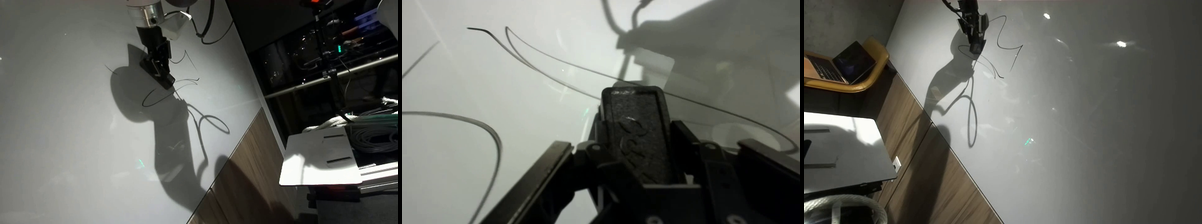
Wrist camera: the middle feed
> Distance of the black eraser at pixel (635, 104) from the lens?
Around 17.0 centimeters
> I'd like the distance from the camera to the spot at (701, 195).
Around 9.2 centimeters
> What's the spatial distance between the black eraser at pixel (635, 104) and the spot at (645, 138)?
Around 2.8 centimeters
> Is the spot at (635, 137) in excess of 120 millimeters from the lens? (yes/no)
Yes
